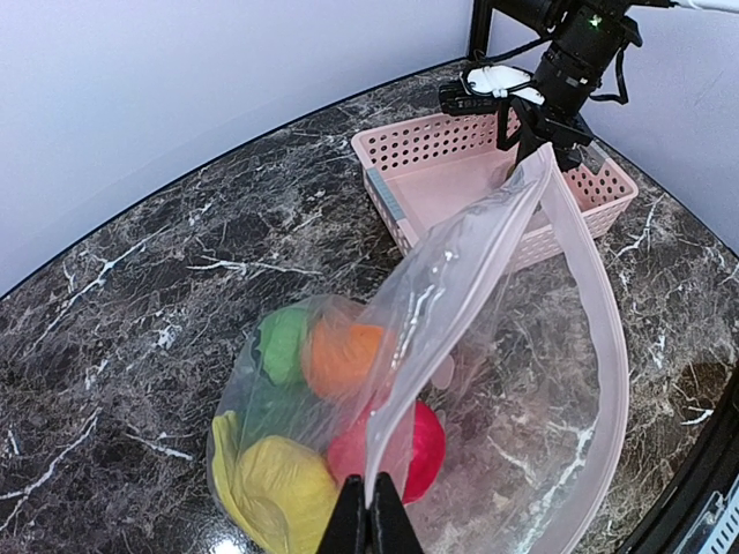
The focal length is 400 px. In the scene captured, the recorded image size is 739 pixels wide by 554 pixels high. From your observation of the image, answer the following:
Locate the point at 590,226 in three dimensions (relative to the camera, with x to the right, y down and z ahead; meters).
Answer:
(0.266, -0.060, 0.401)

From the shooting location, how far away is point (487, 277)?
11.2 centimetres

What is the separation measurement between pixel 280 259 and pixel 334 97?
0.360m

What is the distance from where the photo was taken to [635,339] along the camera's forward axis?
0.368 meters

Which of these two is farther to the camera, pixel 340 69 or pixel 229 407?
pixel 340 69

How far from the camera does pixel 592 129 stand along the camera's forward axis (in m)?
0.630

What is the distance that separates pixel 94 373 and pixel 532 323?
0.496 meters

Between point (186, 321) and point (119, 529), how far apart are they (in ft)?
0.794

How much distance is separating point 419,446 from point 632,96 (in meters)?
0.662

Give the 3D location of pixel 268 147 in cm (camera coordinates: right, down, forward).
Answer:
(-13.9, -20.1, 57.2)

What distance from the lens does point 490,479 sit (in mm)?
310

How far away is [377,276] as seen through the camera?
434 millimetres

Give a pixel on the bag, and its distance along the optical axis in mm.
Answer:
(495,346), 377 mm

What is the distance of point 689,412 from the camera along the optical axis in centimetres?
31.3

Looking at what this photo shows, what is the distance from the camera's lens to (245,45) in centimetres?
49.3

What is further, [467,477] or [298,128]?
[298,128]

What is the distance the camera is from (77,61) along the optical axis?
0.360 metres
